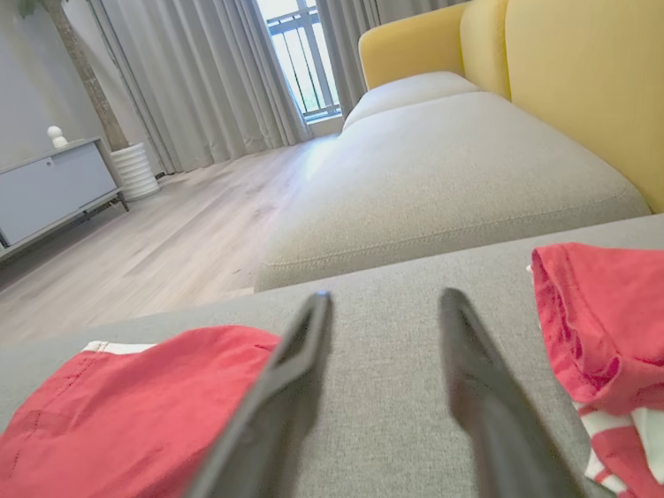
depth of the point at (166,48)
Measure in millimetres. 3680 mm
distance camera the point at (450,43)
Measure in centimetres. 246.3 cm
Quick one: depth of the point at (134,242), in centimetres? 227.5 cm
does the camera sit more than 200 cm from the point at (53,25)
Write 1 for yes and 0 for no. 1
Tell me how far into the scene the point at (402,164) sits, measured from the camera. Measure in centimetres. 77.1 cm
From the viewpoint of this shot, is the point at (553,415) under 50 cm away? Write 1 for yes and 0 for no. 1
